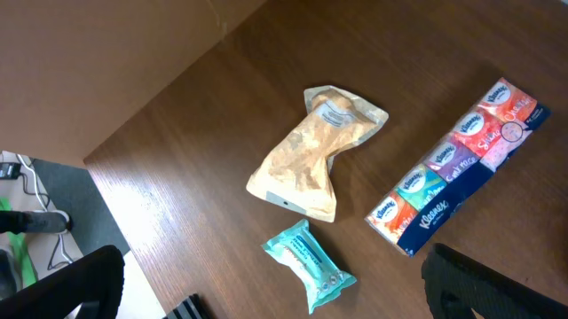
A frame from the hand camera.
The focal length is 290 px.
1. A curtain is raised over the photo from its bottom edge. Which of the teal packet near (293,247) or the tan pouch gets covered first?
The teal packet
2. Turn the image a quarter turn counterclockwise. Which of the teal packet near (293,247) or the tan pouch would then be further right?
The teal packet
